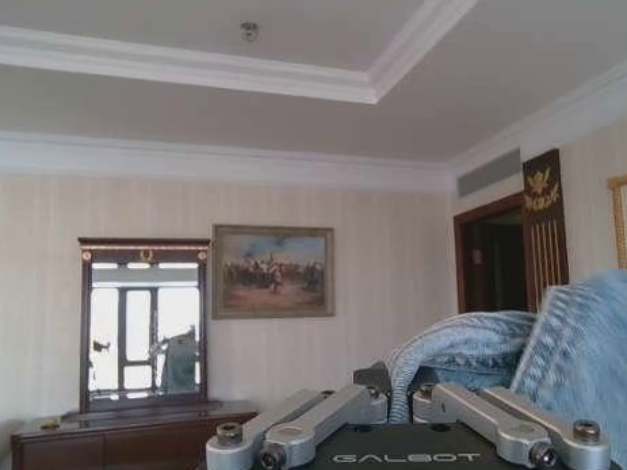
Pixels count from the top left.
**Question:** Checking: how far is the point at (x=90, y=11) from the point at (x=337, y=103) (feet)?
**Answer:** 4.0ft.

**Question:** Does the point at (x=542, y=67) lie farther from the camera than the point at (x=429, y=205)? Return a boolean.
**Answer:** False

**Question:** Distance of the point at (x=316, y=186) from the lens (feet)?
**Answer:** 12.6ft.

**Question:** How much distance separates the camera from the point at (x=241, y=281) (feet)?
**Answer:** 11.7ft.

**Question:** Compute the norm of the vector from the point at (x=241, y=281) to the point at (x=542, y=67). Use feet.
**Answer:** 7.2ft.

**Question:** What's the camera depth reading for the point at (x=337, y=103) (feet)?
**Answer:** 9.5ft.

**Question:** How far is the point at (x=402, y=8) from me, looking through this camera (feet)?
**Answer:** 7.2ft.

